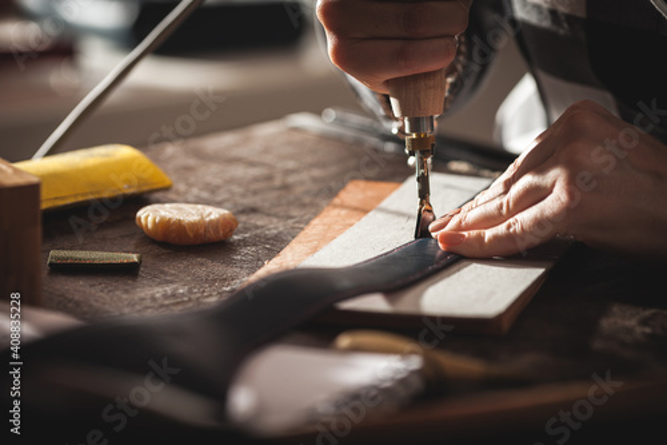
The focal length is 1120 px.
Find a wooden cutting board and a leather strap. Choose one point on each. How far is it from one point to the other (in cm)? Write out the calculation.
Wooden cutting board: pixel (432, 297), depth ≈ 59.0 cm
Leather strap: pixel (199, 336), depth ≈ 52.9 cm
Gap in the image plane ≈ 11.7 cm
Depth gap = 59.0 − 52.9 = 6.1 cm
Distance = √(gap in the image plane² + depth gap²) = √(11.7² + 6.1²) = 13.2 cm
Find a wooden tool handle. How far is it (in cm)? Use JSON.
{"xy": [418, 94], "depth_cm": 66.1}
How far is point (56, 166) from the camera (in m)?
0.764
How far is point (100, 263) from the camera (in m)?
0.650
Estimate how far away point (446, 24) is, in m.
0.674
